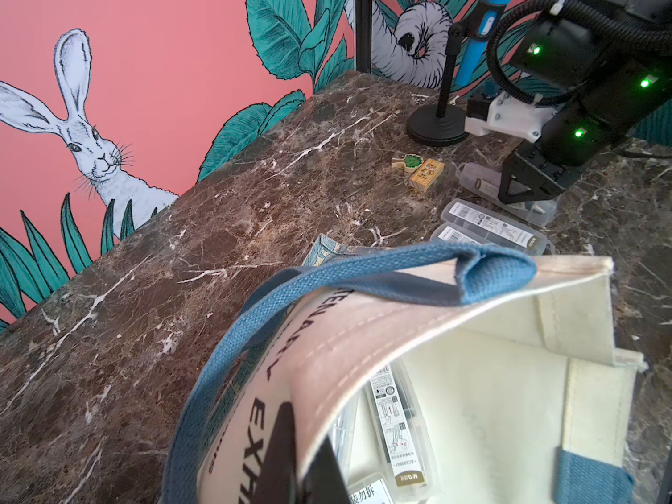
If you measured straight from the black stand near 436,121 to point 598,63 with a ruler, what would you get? Straight line: 0.353 metres.
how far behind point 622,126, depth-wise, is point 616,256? Estimated 0.138 metres.
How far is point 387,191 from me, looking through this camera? Approximately 0.528 metres.
